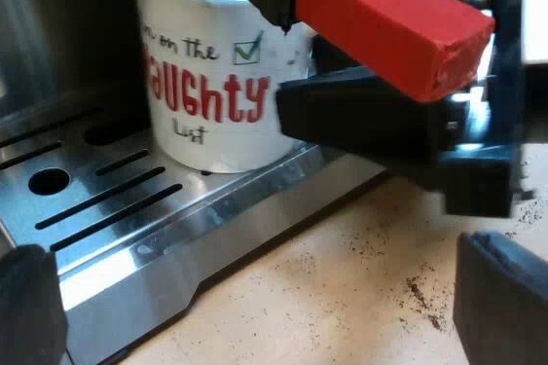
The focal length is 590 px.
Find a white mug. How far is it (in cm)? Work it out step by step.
Position in the image: (218, 61)
Edges: (145, 62), (309, 44)
Span in the image = √((309 − 145)² + (62 − 44)²) = 165 px
Real span ≈ 7.4 cm
Depth = focal length × real span ÷ span in the image = 590 × 7.4 ÷ 165 = 26.5 cm
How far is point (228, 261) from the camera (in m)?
0.290
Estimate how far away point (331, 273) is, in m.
0.313
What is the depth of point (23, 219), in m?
0.266
